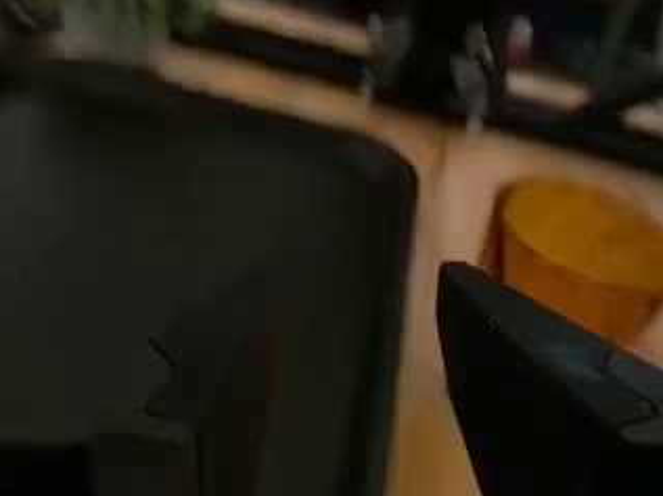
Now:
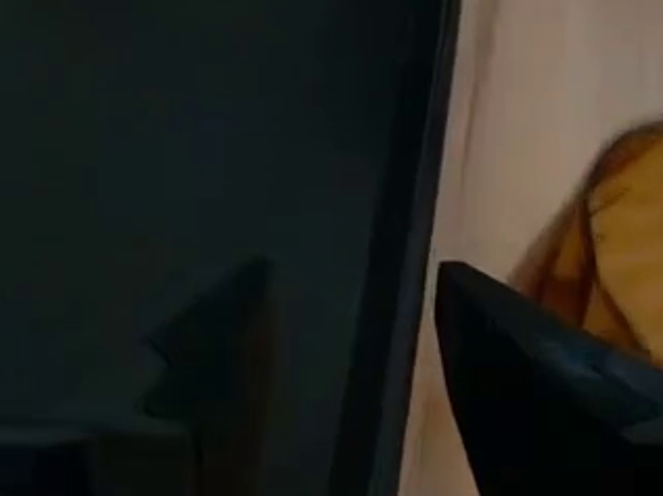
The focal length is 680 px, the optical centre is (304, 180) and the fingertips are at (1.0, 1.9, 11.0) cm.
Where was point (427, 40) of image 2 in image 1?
[394, 201]
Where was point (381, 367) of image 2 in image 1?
[376, 375]
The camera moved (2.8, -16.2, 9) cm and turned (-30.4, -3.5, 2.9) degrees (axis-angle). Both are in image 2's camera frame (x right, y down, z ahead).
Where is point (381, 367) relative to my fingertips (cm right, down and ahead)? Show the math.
In image 1: (376, 375)
Lens distortion: small
Without the rotation = (376, 375) rotated by (30.4, 3.5, -2.9) degrees = (419, 0)
Parallax in y = 0 − 367 = -367 px
Pixels from centre = 0 − 180 = -180 px
Depth = (focal length × move down − pixels from centre × move ahead) / parallax = (680 × (-16.2) − (-180) × 9) / (-367) = (-11016 − (-1620)) / (-367) = -9396 / (-367) = 25.6 cm
Right of the camera = (x − centre x) × depth / focal length = (381 − 304) × 25.6 / 680 = 2.9 cm
Down from the camera = (y − centre y) × depth / focal length = (367 − 180) × 25.6 / 680 = 7.0 cm
From the fingertips = (right, down, depth) − fingertips = (2.9, 7.0, 25.6) − (1.0, 1.9, 11.0) = (1.9, 5.1, 14.6) cm
Between the fingers? no
